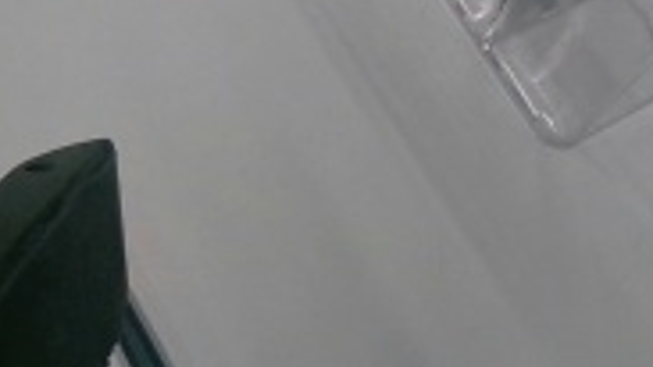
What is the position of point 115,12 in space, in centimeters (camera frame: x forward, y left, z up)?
(25.2, 6.9, 5.6)

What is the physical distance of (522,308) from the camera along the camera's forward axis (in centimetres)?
22.9

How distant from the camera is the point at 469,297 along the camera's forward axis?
0.751ft

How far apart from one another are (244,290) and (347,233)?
0.035 meters

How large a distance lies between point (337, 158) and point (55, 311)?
0.556 feet

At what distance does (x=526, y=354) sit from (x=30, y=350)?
17.9 cm

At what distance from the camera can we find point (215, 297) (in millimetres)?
226

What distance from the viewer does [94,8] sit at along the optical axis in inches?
9.92

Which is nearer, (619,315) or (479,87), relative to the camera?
(619,315)

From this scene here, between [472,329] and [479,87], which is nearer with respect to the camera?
[472,329]

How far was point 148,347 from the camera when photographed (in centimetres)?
22.1

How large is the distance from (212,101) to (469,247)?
9.1cm

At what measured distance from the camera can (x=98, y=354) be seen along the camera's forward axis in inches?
3.23

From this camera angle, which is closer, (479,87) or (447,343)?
(447,343)

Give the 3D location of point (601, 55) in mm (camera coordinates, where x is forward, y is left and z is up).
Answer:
(195, -70, 33)

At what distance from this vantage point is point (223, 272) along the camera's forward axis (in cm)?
22.8

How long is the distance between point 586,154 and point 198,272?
12.6cm

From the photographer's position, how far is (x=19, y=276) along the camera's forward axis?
69mm

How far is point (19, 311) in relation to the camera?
0.225 ft

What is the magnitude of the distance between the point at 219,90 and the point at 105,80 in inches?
1.42

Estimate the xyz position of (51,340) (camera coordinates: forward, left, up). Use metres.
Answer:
(0.074, 0.025, -0.014)
